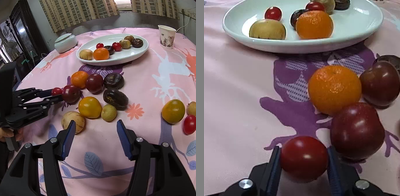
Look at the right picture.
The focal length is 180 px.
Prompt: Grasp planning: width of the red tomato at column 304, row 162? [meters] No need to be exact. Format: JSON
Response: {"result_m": 0.03}

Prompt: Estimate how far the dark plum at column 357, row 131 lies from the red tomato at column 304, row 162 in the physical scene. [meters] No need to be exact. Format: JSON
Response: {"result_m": 0.04}

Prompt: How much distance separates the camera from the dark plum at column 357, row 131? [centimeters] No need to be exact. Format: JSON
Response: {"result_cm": 11}

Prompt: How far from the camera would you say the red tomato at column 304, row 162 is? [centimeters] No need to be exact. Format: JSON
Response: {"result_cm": 10}

